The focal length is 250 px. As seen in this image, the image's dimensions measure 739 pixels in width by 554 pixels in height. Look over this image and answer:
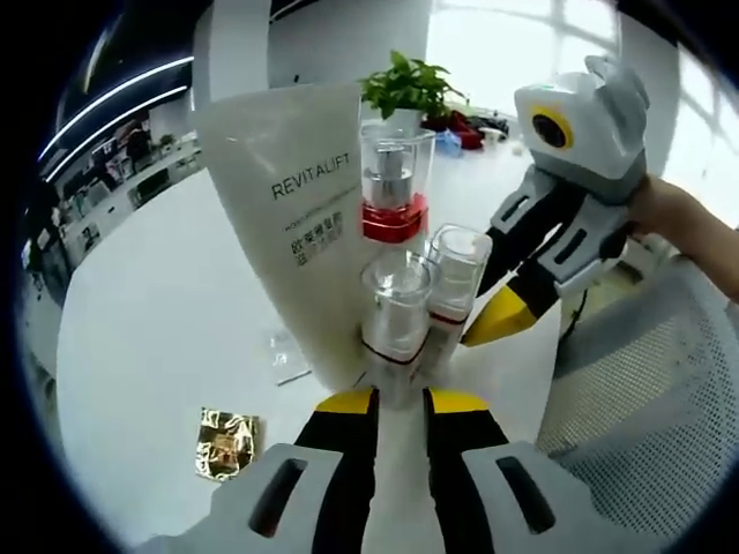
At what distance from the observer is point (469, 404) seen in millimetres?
85

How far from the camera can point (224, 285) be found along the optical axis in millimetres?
246

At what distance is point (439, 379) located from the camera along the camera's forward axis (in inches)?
7.25

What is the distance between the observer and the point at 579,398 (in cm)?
15.8

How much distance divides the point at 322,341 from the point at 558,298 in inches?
4.82

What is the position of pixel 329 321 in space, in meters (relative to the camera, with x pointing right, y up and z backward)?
(-0.025, -0.015, -0.094)

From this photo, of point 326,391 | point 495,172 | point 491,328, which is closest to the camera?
point 491,328

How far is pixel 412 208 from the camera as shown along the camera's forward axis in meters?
0.115

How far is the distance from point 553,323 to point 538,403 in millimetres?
98

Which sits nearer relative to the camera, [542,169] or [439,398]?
[439,398]

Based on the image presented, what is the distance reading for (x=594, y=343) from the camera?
0.569 feet

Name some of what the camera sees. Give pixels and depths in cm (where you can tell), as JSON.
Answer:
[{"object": "red band", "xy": [395, 223]}, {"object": "gold sachet", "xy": [225, 438], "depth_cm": 13.0}, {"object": "white table", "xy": [139, 312]}, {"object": "big white REVITALIFT tube", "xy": [295, 219], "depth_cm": 6.3}, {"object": "potted plant", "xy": [404, 87], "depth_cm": 64.6}]

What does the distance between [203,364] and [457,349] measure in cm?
24.1

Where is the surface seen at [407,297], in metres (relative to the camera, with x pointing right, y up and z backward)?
(0.005, -0.005, -0.089)

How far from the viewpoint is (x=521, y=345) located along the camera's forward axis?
0.677 feet

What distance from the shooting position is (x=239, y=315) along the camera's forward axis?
0.218 meters

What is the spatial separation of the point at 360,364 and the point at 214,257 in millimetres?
295

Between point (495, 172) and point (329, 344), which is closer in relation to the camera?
point (329, 344)
